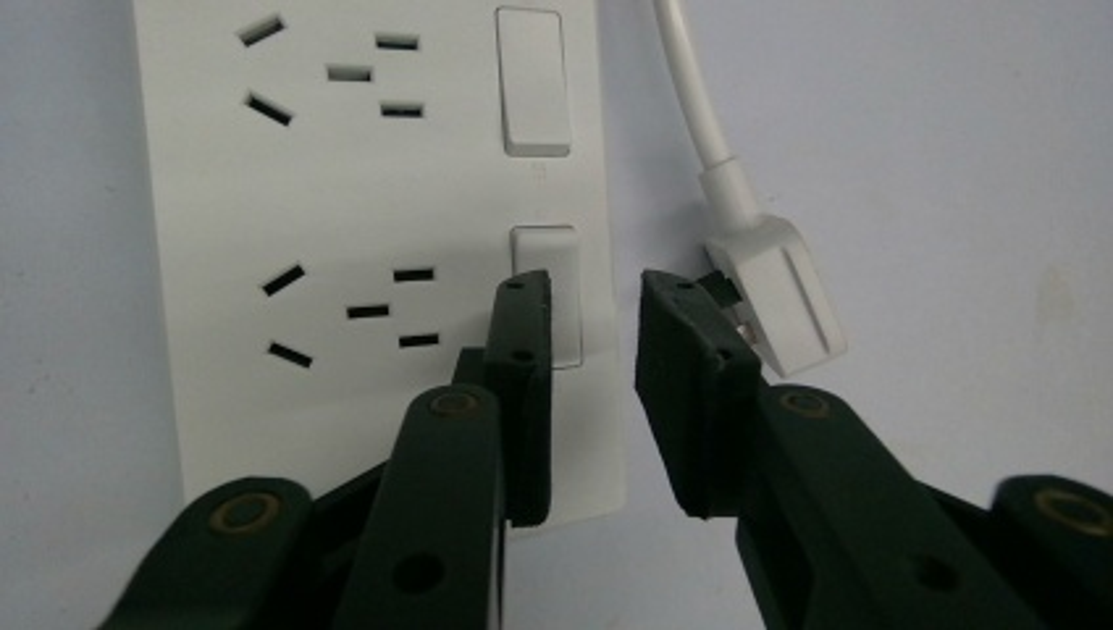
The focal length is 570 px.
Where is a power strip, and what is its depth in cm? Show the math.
Position in the image: (376, 129)
Edge pixels: (165, 276), (607, 239)
Size in pixels = sqrt((607 - 165)^2 + (276 - 239)^2) = 444 px
Actual size: about 8.2 cm
Depth = focal length * actual size / size in pixels = 570 * 8.2 / 444 = 10.5 cm
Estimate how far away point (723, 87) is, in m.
0.158
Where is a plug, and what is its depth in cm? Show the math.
Position in the image: (791, 329)
Edge pixels: (721, 162), (805, 366)
Size in pixels = sqrt((805 - 721)^2 + (366 - 162)^2) = 221 px
Actual size: about 5.1 cm
Depth = focal length * actual size / size in pixels = 570 * 5.1 / 221 = 13.2 cm
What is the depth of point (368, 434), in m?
0.108
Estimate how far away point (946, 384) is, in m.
0.189
